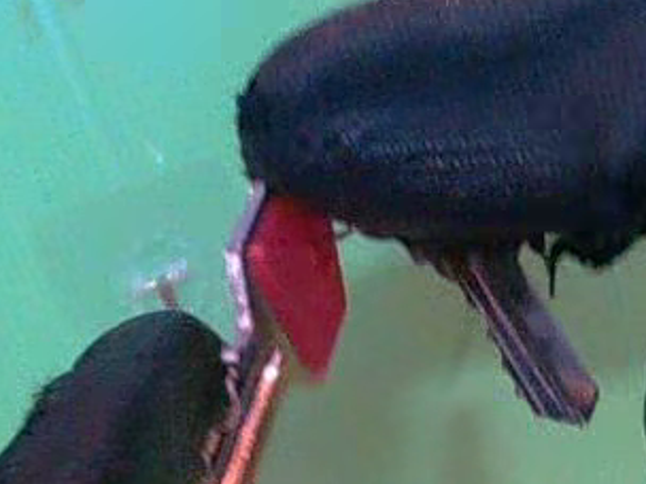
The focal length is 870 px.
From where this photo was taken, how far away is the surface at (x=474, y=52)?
76 millimeters.
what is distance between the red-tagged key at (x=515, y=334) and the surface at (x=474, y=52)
33 millimeters.
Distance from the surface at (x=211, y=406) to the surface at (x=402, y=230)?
29 millimeters.
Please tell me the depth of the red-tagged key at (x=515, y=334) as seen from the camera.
93 millimeters.
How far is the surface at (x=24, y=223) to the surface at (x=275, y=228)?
164 millimeters.
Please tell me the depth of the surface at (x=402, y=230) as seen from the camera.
83 millimeters.
